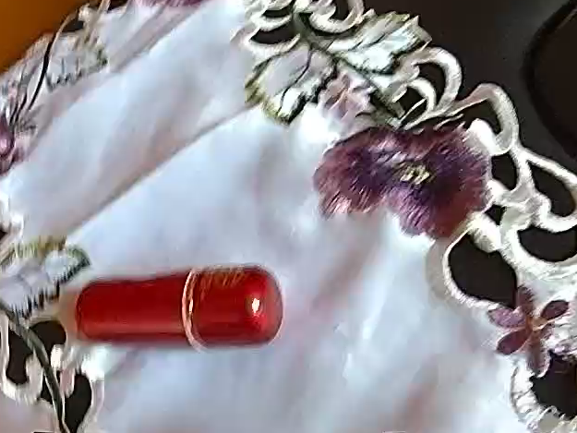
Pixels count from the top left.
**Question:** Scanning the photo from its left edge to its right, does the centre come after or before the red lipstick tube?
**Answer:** After.

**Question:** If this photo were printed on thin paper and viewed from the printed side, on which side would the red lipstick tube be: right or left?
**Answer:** Left.

